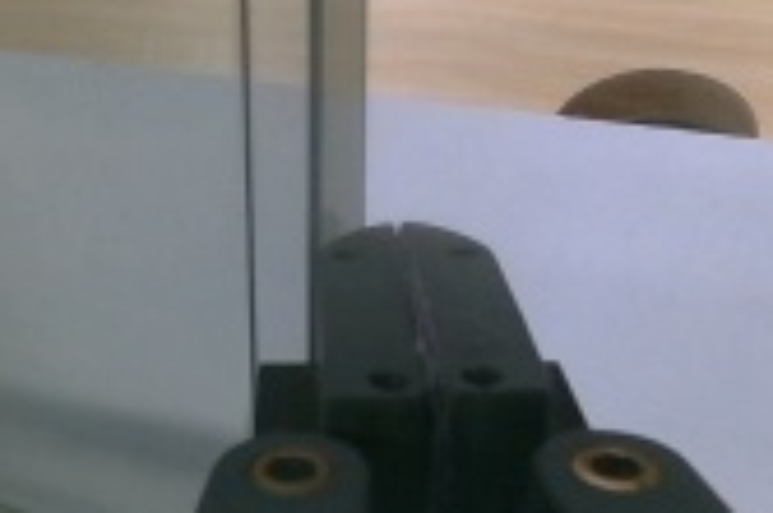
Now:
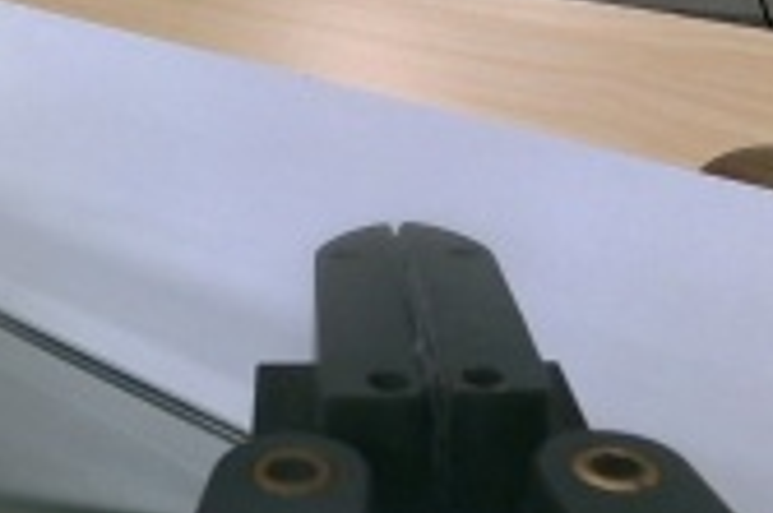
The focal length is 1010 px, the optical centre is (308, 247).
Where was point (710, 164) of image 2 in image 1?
[573, 101]
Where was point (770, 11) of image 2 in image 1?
out of view
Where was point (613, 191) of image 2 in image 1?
[462, 151]
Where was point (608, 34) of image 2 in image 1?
out of view
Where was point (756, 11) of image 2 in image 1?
out of view
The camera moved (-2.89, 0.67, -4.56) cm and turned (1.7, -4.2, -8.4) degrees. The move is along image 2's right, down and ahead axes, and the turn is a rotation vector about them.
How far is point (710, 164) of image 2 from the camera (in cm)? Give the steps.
In image 1: (573, 101)
Lens distortion: small
Without the rotation = (573, 101) rotated by (-1.7, 4.2, 8.4) degrees = (669, 175)
Shift in x = 669 - 710 = -41 px
Pixels from centre = 669 - 308 = 361 px
Depth = (focal length * move right - pixels from centre * move ahead) / shift = (1010 * (-2.89) - 361 * (-4.56)) / (-41) = (-2918.9 - (-1646.16)) / (-41) = -1272.74 / (-41) = 31.0 cm
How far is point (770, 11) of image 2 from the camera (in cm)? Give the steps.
In image 1: out of view, so can't triangulate
Depth by eye ~ 144.8 cm
